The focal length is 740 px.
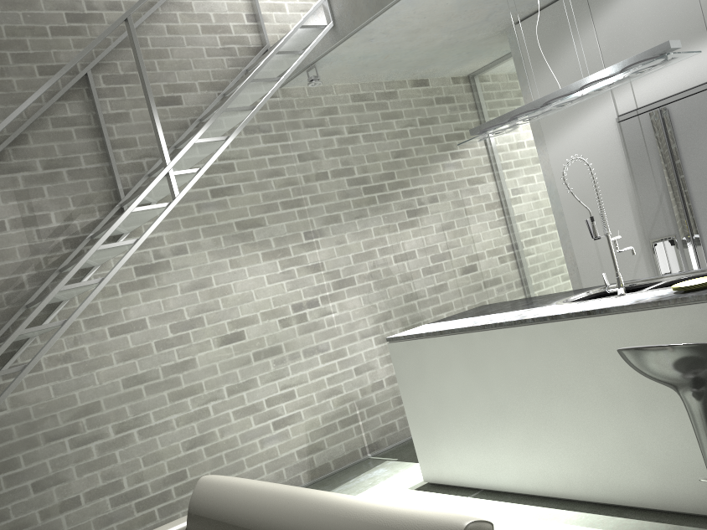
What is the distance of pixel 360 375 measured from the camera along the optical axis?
5.90 metres

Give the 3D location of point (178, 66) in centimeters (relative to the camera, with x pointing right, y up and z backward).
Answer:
(-126, 143, -546)

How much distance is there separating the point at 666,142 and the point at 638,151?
0.71 ft

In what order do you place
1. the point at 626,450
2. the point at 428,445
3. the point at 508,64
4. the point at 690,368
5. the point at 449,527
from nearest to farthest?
1. the point at 449,527
2. the point at 690,368
3. the point at 626,450
4. the point at 428,445
5. the point at 508,64

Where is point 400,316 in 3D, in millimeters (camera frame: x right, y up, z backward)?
(399, -437, -6222)

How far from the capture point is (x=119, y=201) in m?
5.03

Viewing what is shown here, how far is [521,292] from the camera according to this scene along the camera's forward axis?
7079 mm

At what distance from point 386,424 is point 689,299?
3366 millimetres

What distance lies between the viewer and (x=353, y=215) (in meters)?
6.12

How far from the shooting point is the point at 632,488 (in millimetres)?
3422

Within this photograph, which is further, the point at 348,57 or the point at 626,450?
the point at 348,57

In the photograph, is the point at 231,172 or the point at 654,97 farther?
the point at 231,172

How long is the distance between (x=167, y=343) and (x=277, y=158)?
1.68 metres

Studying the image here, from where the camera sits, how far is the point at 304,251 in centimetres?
580

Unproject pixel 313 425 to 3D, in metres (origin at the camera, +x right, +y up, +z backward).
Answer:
(-0.30, -1.22, -5.60)

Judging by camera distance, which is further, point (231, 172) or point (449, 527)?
point (231, 172)

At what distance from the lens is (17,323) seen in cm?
458

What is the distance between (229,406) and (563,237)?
2861 mm

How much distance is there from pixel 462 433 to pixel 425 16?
9.16 feet

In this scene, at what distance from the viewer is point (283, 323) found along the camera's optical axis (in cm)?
560

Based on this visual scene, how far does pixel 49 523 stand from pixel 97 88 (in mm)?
2812

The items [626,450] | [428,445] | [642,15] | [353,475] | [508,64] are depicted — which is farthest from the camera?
[508,64]

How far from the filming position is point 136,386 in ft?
16.1
